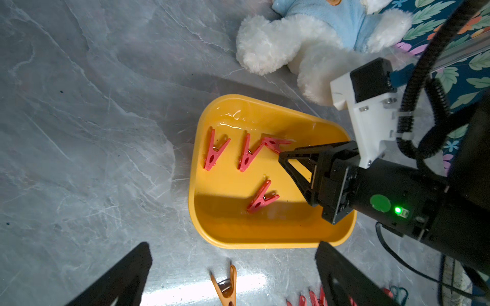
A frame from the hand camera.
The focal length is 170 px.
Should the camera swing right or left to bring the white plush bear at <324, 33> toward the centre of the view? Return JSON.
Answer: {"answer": "right"}
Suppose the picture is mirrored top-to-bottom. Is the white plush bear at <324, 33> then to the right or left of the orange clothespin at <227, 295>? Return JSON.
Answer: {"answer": "right"}
